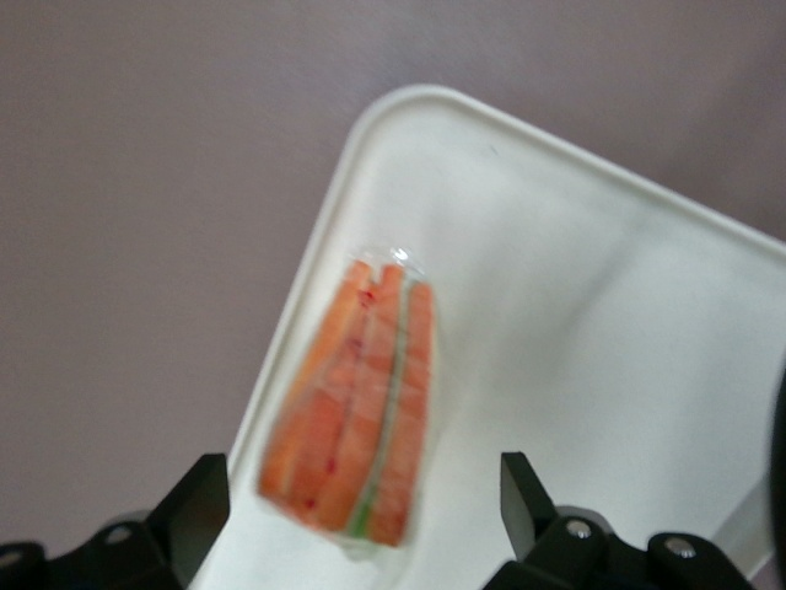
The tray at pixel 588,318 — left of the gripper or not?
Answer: No
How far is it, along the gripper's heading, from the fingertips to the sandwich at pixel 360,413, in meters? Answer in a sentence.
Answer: Along the gripper's pointing direction, the sandwich at pixel 360,413 lies ahead of the fingertips by 0.04 m.
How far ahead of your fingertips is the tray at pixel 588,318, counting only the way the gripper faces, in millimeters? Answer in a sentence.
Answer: Along where the gripper points, the separation between its tips and the tray at pixel 588,318 is 64 mm.
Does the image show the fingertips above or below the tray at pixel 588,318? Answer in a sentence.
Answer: The fingertips appear below the tray at pixel 588,318 in the image.
